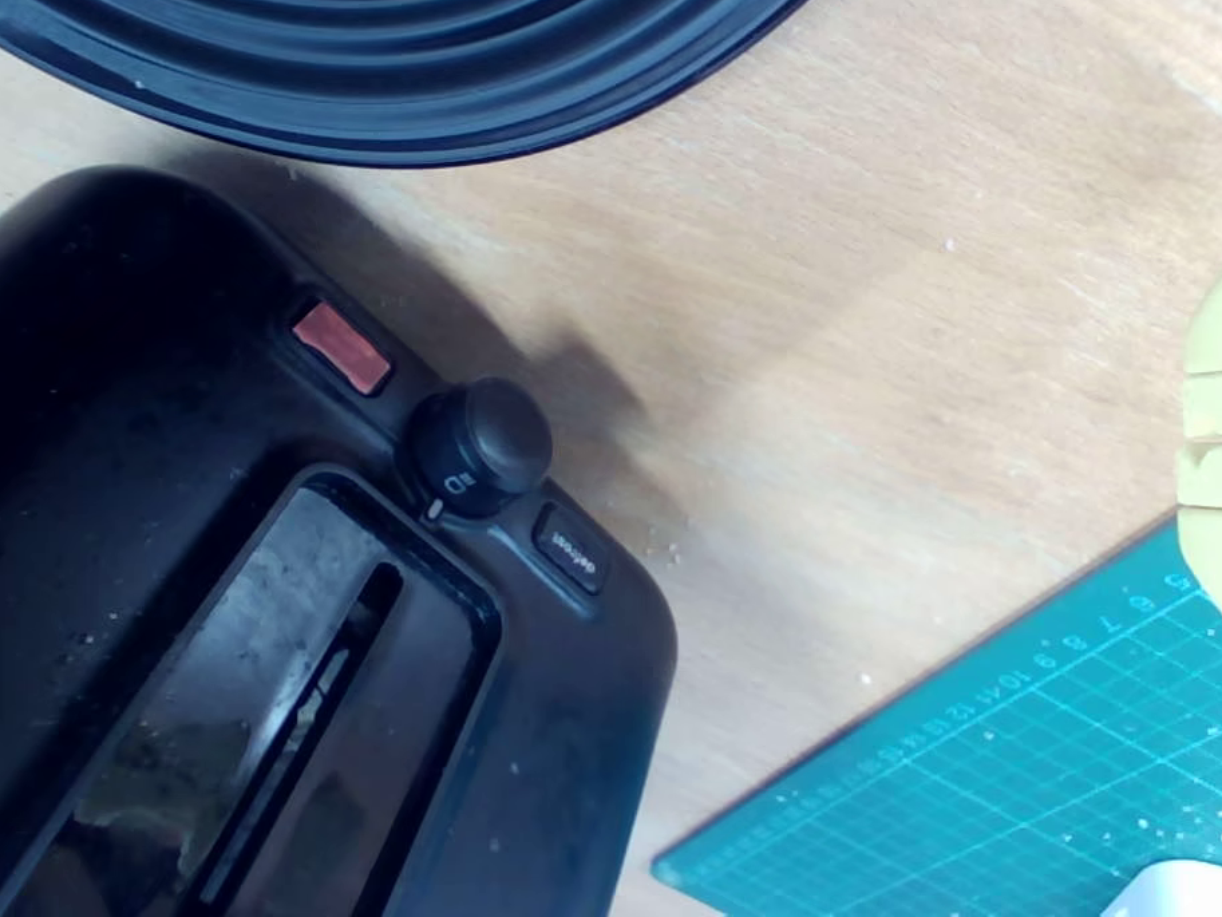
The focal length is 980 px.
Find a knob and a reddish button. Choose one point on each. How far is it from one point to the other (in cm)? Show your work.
Knob: at (477, 430), depth ≈ 27.3 cm
Reddish button: at (321, 329), depth ≈ 27.0 cm
Offset across the image ≈ 5.0 cm
Depth offset = 27.3 - 27.0 = 0.3 cm
Distance = √(offset across the image² + depth offset²) = √(5.0² + 0.3²) = 5.0 cm
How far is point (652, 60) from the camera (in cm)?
23.4
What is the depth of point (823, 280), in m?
0.285
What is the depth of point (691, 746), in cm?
46.4
